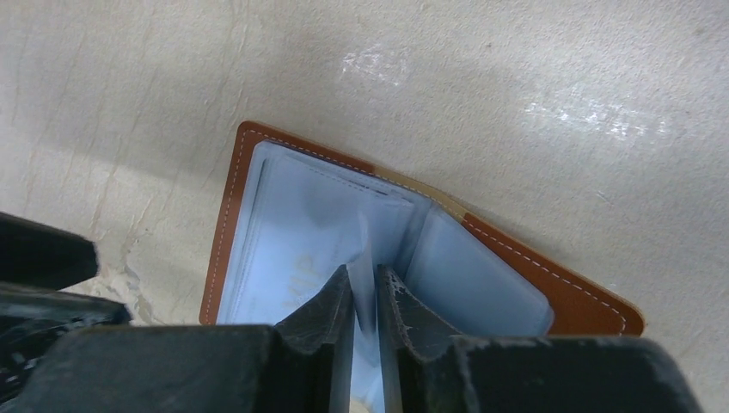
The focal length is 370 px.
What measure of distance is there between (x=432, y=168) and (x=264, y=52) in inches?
3.20

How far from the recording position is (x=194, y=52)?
6.12 inches

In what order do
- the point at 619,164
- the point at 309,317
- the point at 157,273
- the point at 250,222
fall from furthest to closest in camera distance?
1. the point at 157,273
2. the point at 250,222
3. the point at 619,164
4. the point at 309,317

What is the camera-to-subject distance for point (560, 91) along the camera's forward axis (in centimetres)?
12.6

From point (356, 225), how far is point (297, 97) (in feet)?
0.186

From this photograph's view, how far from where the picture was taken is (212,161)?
0.165 m

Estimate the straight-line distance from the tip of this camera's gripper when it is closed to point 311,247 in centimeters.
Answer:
2.6

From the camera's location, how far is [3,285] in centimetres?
8.1

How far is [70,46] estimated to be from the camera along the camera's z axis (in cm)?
17.0

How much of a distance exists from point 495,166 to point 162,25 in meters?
0.149

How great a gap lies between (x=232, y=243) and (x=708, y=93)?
0.185 metres

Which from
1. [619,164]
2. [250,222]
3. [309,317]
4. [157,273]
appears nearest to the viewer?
[309,317]

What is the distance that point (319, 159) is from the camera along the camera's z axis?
0.489ft

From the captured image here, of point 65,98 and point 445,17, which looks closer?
point 445,17

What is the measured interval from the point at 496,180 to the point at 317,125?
0.072 m

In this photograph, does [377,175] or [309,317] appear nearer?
[309,317]

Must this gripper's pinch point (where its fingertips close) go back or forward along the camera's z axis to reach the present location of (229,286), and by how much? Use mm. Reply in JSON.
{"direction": "forward", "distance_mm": 28}

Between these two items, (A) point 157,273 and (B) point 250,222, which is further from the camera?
(A) point 157,273

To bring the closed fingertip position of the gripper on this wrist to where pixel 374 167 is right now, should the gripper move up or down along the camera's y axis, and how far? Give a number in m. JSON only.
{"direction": "up", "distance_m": 0.044}

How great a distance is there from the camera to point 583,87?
0.124 meters

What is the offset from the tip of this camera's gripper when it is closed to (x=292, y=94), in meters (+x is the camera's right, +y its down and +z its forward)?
(-0.030, -0.073, 0.001)

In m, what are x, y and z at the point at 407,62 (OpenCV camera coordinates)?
(0.013, -0.054, 0.136)

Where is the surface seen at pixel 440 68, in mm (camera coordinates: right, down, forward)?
(25, -51, 133)

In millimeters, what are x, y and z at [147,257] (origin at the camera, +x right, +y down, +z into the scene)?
(-114, 23, 188)

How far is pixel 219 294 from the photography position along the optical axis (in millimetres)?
180

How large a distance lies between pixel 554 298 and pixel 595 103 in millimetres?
68

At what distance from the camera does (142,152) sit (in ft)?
0.571
